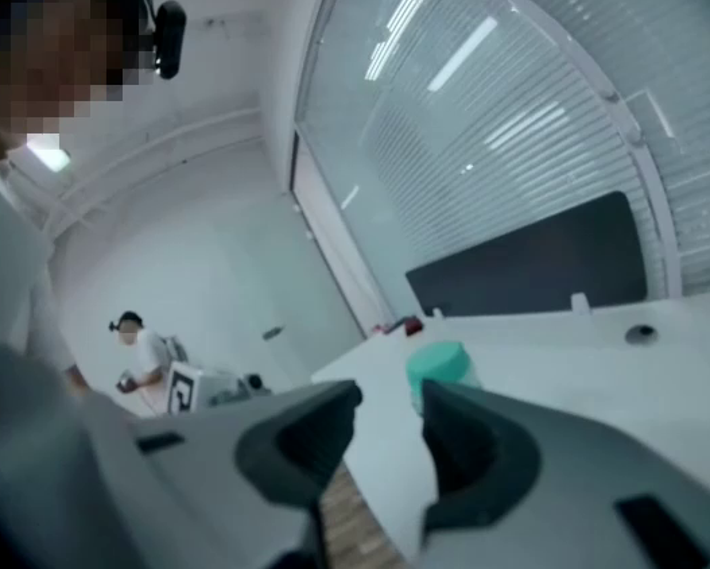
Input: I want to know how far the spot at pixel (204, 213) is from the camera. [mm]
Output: ~2040 millimetres.
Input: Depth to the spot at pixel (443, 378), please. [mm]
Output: ~137 millimetres.
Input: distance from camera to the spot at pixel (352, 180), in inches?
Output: ~40.2 inches.
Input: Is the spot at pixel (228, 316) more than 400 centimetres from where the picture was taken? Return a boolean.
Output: False
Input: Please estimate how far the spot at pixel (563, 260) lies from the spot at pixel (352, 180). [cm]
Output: ~99.9 centimetres.
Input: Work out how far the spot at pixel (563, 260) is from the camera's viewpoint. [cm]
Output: ~31.7 centimetres.
